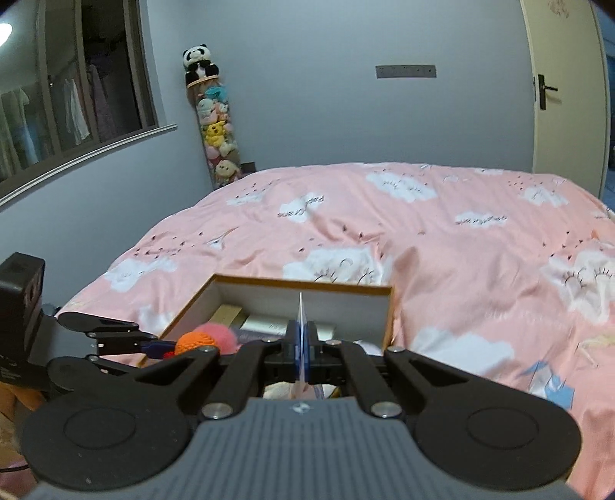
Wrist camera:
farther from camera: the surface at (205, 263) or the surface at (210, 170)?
It would be the surface at (210, 170).
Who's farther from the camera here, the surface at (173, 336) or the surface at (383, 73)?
Farther: the surface at (383, 73)
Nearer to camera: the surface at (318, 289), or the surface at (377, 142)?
The closer one is the surface at (318, 289).
